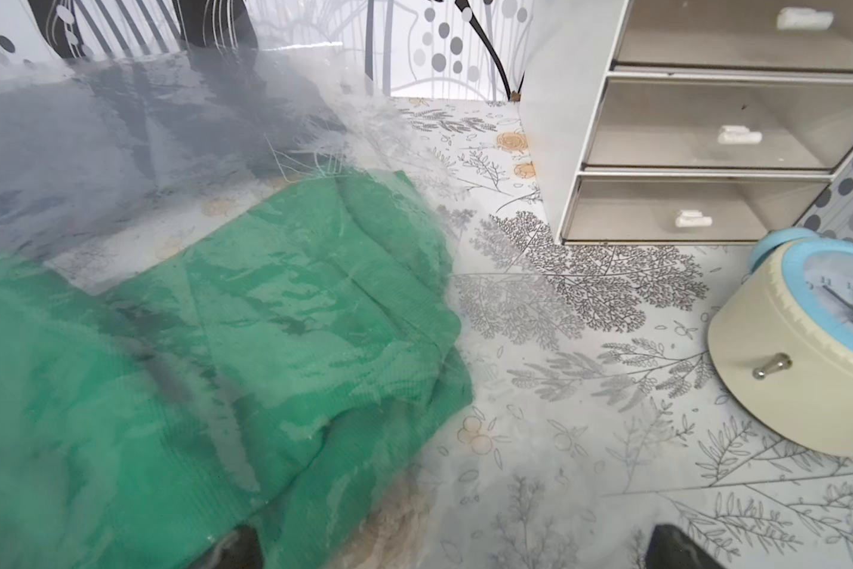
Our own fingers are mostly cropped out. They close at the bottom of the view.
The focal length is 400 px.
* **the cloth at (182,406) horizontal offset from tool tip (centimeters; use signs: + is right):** -10.6
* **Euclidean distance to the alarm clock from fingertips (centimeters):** 16.6
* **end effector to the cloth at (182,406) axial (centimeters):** 6.2
